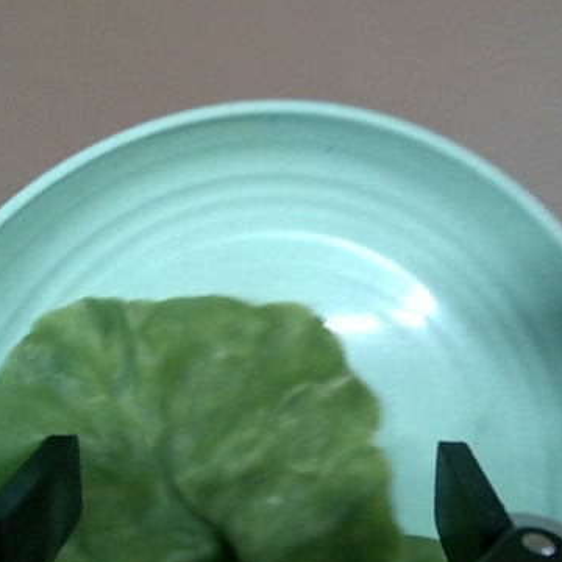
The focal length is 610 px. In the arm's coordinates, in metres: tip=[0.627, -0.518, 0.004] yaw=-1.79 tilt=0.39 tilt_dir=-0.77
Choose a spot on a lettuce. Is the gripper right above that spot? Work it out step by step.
Lettuce: pixel (234, 472)
Where the gripper would land: (258, 469)
Offset right in the image ~ -0.007 m
Offset up in the image ~ 0.001 m
Image right, in the arm's axes = (cos(yaw), sin(yaw)) = (cos(-1.79), sin(-1.79)) = (-0.217, -0.976)
Image up, in the arm's axes = (-sin(yaw), cos(yaw)) = (0.976, -0.217)
Move = offset right * image right + offset up * image up = -0.007 * (-0.217, -0.976) + 0.001 * (0.976, -0.217) = (0.002, 0.007) m
Target = tip + move = (0.627, -0.518) + (0.002, 0.007) = (0.629, -0.511) m
Distance to move = sqrt(0.002**2 + 0.007**2) = 0.007 m
Lined up (within 0.02 m)? 0.007 < 0.02, so yes
